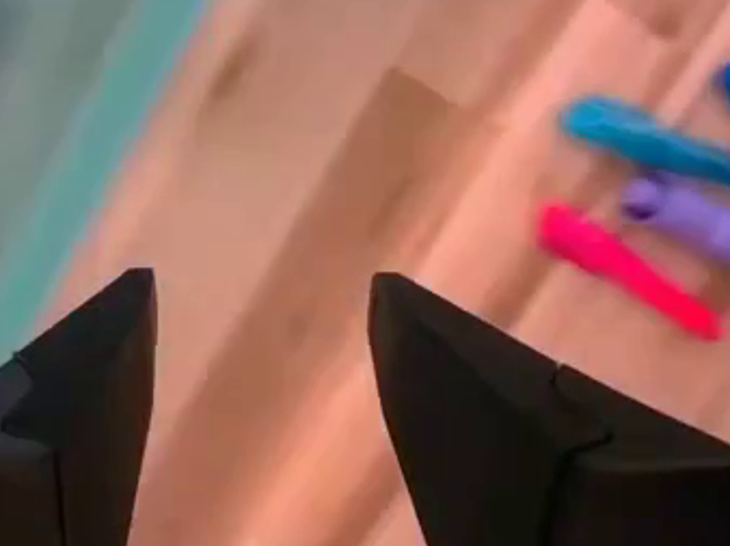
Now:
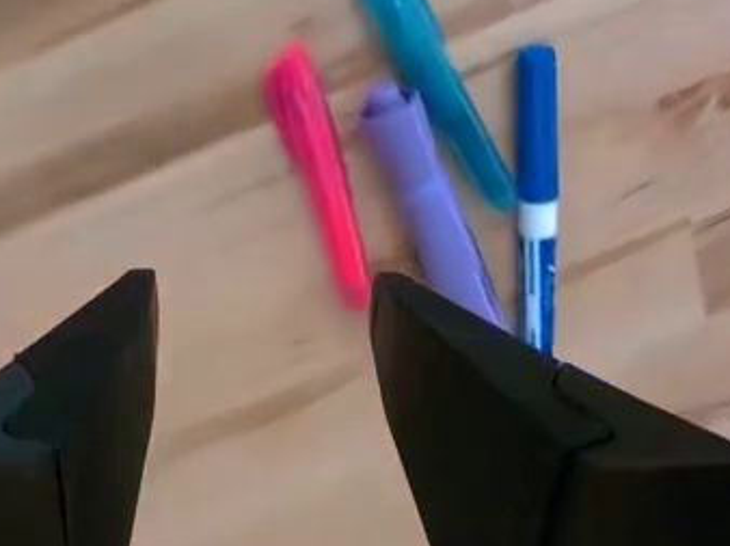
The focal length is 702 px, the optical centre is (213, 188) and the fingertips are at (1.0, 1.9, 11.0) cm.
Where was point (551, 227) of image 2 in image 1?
out of view
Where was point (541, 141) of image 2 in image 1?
out of view
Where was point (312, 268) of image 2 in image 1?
[658, 333]
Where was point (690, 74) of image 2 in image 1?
out of view
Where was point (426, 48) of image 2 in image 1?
[644, 135]
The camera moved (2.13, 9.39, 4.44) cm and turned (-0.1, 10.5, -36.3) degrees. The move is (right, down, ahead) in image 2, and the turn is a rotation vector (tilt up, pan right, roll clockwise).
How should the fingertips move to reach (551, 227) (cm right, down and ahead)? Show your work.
Same point in image 1: out of view, so can't triangulate
Depth by eye ≈ 22.0 cm
Right of the camera = (x - centre x) * depth / focal length = (551 - 213) * 22.0 / 702 = 10.6 cm
Down from the camera = (y - centre y) * depth / focal length = (227 - 188) * 22.0 / 702 = 1.2 cm
Offset = (right, down, depth) - fingertips = (10.6, 1.2, 22.0) - (1.0, 1.9, 11.0) = (9.6, -0.7, 11.0) cm
Would the fingertips close on that exact spot? no
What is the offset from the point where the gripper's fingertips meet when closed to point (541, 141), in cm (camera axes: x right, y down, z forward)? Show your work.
Same point in image 1: out of view, so can't triangulate
Depth by eye ≈ 20.8 cm
Right of the camera = (x - centre x) * depth / focal length = (541 - 213) * 20.8 / 702 = 9.7 cm
Down from the camera = (y - centre y) * depth / focal length = (141 - 188) * 20.8 / 702 = -1.4 cm
Offset = (right, down, depth) - fingertips = (9.7, -1.4, 20.8) - (1.0, 1.9, 11.0) = (8.7, -3.3, 9.8) cm
Would the fingertips close on that exact spot? no
